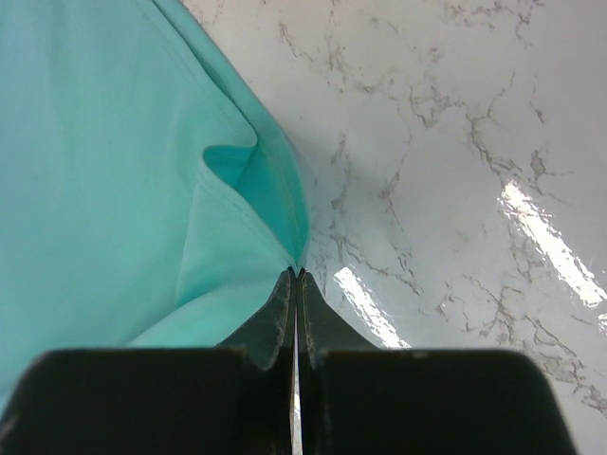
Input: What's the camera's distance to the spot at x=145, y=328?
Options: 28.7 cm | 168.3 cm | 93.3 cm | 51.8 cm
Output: 28.7 cm
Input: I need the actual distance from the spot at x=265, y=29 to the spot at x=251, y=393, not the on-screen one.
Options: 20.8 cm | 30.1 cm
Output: 20.8 cm
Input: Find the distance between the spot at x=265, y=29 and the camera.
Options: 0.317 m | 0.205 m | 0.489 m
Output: 0.205 m
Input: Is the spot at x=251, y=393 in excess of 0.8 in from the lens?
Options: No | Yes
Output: Yes
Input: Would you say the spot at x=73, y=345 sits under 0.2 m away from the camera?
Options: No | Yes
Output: No
